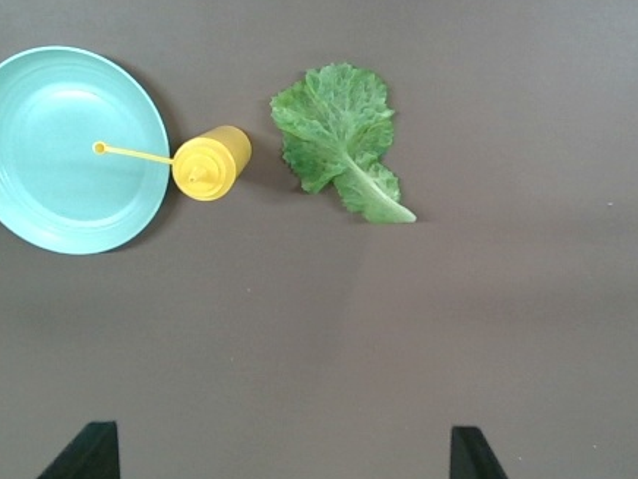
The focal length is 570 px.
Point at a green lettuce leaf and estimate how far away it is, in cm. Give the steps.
Position in the image: (331, 116)
Edges: (323, 68), (353, 211)
Span in pixels = √((353 - 323)² + (211 - 68)²) = 146 px
Physical span ≈ 14.0 cm
Depth = focal length × physical span / span in pixels = 570 × 14.0 / 146 = 54.7 cm
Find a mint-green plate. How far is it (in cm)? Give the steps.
Position in the image: (49, 101)
Edges: (66, 47), (66, 252)
Span in pixels = 252 - 47 = 205 px
Physical span ≈ 19.9 cm
Depth = focal length × physical span / span in pixels = 570 × 19.9 / 205 = 55.3 cm
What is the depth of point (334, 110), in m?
0.536
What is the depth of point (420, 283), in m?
0.594
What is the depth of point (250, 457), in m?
0.647
